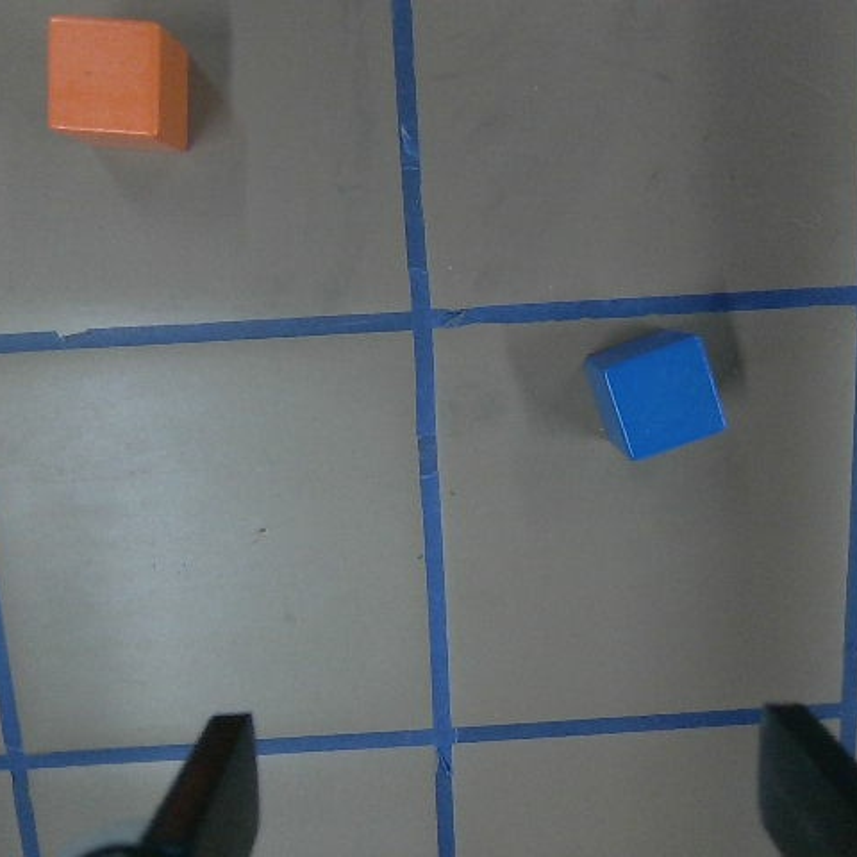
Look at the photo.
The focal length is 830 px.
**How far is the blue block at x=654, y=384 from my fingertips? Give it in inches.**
10.3

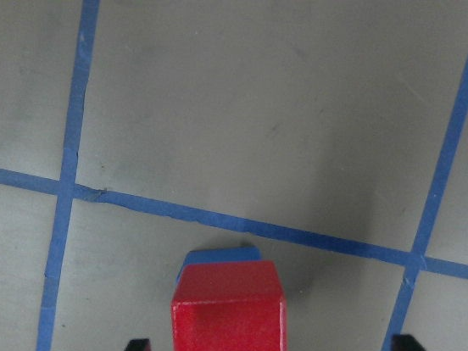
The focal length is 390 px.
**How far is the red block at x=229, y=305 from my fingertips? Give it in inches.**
0.9

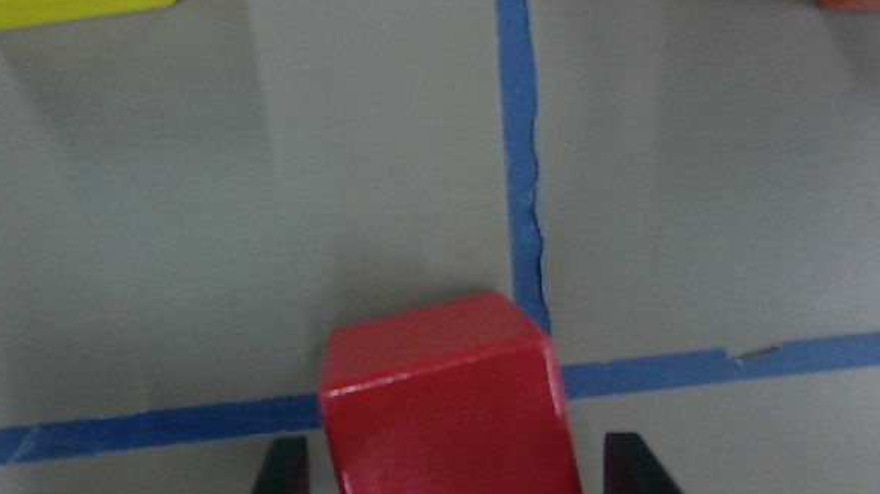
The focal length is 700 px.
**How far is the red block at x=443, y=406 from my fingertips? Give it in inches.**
0.9

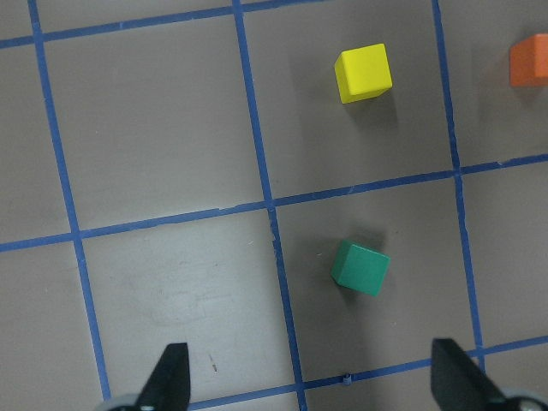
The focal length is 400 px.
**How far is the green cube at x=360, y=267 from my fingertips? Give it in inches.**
11.8

